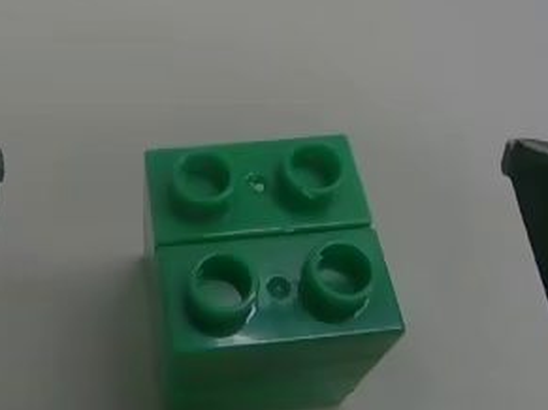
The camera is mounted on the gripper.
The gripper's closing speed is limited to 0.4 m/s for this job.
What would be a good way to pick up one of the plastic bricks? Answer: Grip it gently by two opposite flat sides, keeping the jaws clear of the neighbouring brick.
I need the actual distance from the spot at pixel (221, 373) to the small green studded plastic brick at (272, 266), not the on-screen one. Answer: About 1.7 centimetres
Checking: how far is the spot at pixel (255, 343) from my camera right now? Answer: About 9.7 centimetres
Estimate the distance between the camera and the small green studded plastic brick at (272, 266). Answer: About 10.3 centimetres
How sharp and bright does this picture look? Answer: Slightly soft and rather dim
Tell me how far into the scene the spot at pixel (307, 305) sits, measured from the camera. Answer: About 10.0 centimetres
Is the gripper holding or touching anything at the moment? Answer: No, the jaws are open and don't appear to be touching anything.
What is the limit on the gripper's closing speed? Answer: The closing speed is limited to 0.4 m/s.
